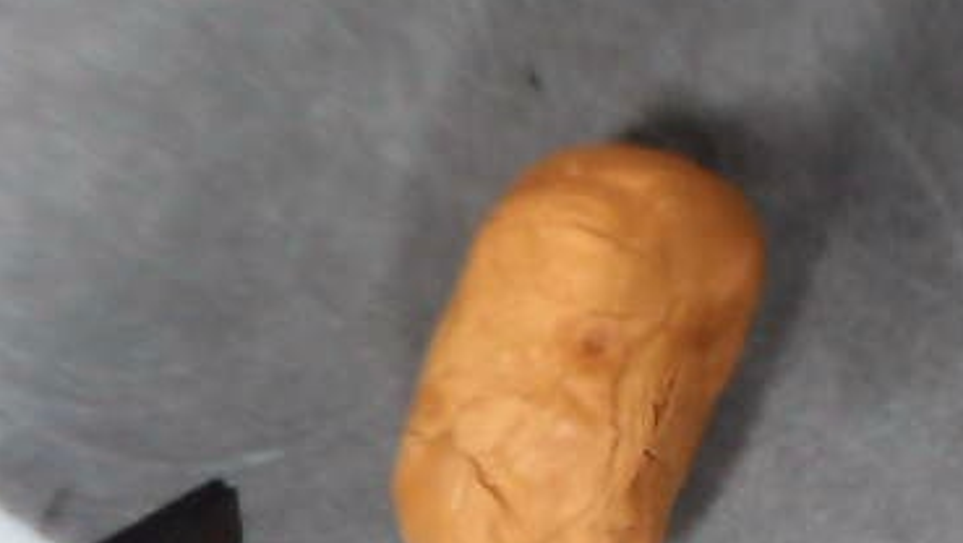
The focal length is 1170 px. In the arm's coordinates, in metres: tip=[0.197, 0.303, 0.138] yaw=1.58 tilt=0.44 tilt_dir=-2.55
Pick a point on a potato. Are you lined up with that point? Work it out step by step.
Potato: pixel (593, 330)
Going straight down, the gripper lands at: (783, 382)
Error right in the picture: about -0.025 m
Error up in the picture: about 0.013 m
Picture right, in the arm's axes = (cos(yaw), sin(yaw)) = (cos(1.58), sin(1.58)) = (-0.009, 1.000)
Picture up, in the arm's axes = (-sin(yaw), cos(yaw)) = (-1.000, -0.009)
Move = error right * picture right + error up * picture up = -0.025 * (-0.009, 1.000) + 0.013 * (-1.000, -0.009) = (-0.013, -0.025) m
Goal = tip + move = (0.197, 0.303) + (-0.013, -0.025) = (0.184, 0.278) m
Length of the move = sqrt((-0.013)^2 + (-0.025)^2) = 0.028 m
Lined up (within 0.02 m)? 0.028 >= 0.02, so no
